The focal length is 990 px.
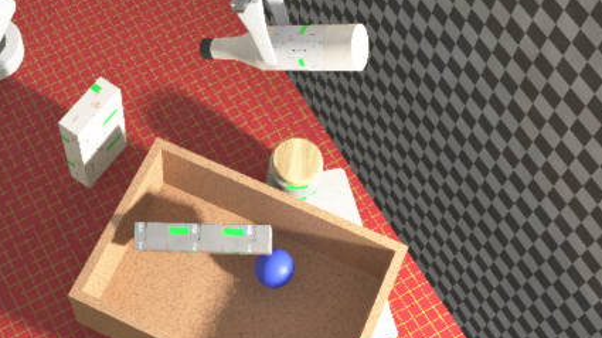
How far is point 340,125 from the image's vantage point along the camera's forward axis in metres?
2.192

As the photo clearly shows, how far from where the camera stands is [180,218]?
58.06 inches

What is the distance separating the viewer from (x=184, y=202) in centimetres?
148.6

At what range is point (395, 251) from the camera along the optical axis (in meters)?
1.362

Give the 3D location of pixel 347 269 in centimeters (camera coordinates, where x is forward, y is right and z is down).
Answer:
(146.8, 6.7, 14.6)

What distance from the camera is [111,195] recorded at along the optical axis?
1482 millimetres

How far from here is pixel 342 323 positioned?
1.433 meters

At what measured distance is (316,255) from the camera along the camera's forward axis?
1.472 metres

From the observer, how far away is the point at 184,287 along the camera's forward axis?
143.0 centimetres

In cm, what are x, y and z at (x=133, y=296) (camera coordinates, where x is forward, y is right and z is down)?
(141.6, -24.0, 18.4)

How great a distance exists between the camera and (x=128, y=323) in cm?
128.0
